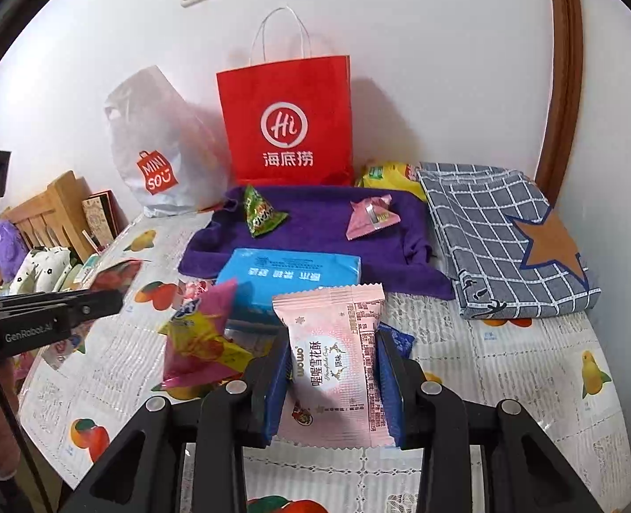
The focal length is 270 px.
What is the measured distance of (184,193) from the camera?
1.644 ft

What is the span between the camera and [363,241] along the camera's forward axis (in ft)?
1.329

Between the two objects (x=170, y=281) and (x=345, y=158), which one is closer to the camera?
(x=170, y=281)

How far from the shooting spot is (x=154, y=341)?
0.295 metres

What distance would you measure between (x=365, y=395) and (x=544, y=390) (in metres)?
0.269

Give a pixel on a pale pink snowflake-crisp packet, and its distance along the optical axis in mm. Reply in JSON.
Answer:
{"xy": [334, 363], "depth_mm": 100}

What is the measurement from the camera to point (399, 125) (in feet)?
1.648

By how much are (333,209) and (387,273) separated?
0.649 feet

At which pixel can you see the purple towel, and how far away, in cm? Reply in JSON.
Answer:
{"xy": [319, 227], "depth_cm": 44.3}

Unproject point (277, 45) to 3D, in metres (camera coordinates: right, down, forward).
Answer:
(-0.085, -0.428, 0.427)

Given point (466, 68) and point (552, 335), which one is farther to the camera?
point (466, 68)

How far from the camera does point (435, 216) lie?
36.8cm

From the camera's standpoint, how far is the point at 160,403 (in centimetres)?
6.2

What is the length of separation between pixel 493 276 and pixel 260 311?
28.1 cm

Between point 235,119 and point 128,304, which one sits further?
point 235,119

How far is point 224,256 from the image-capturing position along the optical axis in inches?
14.05

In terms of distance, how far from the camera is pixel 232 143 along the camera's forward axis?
1.541 feet

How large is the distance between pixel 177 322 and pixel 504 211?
511 mm

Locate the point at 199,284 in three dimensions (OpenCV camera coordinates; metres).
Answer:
(-0.151, 0.035, 0.330)
